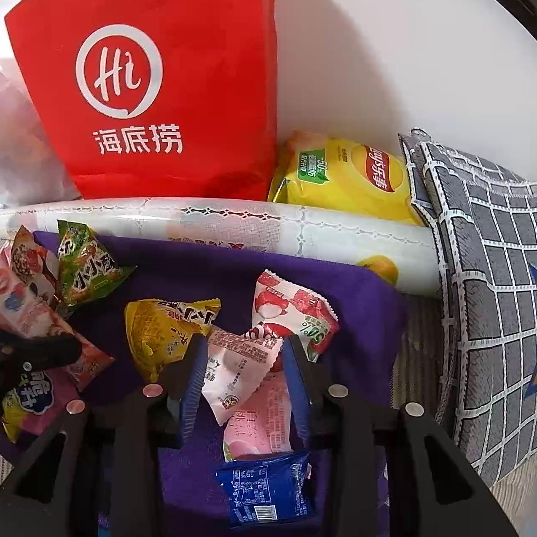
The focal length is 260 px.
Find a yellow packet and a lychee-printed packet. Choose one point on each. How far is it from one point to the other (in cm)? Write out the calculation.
Yellow packet: at (164, 331), depth ≈ 14.3 cm
Lychee-printed packet: at (291, 310), depth ≈ 15.9 cm
Offset across the image ≈ 7.6 cm
Depth offset = 15.9 - 14.3 = 1.6 cm
Straight-line distance = sqrt(offset across the image^2 + depth offset^2) = sqrt(7.6^2 + 1.6^2) = 7.8 cm
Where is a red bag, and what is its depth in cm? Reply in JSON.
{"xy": [164, 95], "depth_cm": 14.5}
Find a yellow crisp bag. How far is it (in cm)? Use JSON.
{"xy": [345, 175], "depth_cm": 21.5}
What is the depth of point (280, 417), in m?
0.124
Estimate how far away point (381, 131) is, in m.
0.233
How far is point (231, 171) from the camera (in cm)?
19.5
